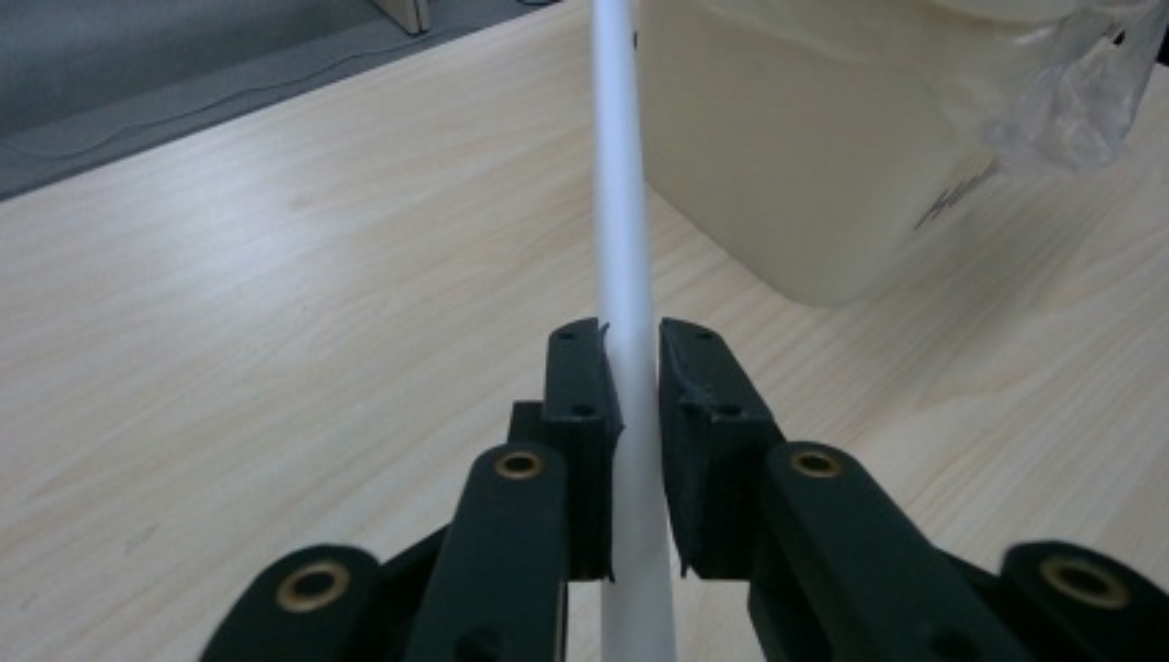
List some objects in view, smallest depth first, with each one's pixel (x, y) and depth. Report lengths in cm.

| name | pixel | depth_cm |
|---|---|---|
| clear plastic bag | [1040, 84] | 17.7 |
| beige plastic bin | [814, 142] | 21.2 |

